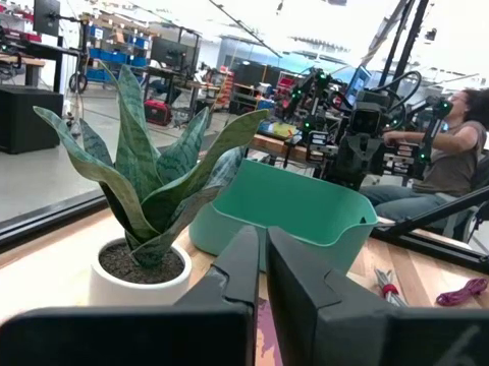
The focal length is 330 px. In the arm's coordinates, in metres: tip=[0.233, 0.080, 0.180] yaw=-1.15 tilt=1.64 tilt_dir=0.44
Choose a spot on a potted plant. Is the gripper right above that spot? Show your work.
Potted plant: at (151, 173)
Where the gripper would land: below the picture
Offset right in the picture ≈ -0.082 m
Offset up in the picture ≈ 0.181 m
Picture right, in the arm's axes = (cos(yaw), sin(yaw)) = (cos(-1.15), sin(-1.15)) = (0.408, -0.913)
Picture up, in the arm's axes = (-sin(yaw), cos(yaw)) = (0.913, 0.408)
Move = offset right × picture right + offset up × picture up = -0.082 × (0.408, -0.913) + 0.181 × (0.913, 0.408) = (0.132, 0.149) m
Goal = tip + move = (0.233, 0.080) + (0.132, 0.149) = (0.365, 0.229) m
Length of the move = √(0.132² + 0.149²) = 0.199 m
Lined up (within 0.02 m)? 0.199 ≥ 0.02, so no
